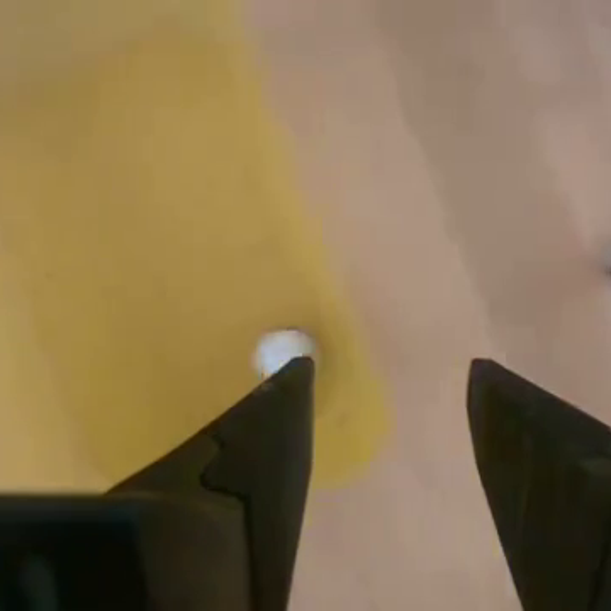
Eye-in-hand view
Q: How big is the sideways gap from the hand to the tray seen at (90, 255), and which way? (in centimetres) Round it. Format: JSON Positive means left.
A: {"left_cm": 11}
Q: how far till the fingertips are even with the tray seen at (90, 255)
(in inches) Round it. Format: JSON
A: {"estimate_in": 5}
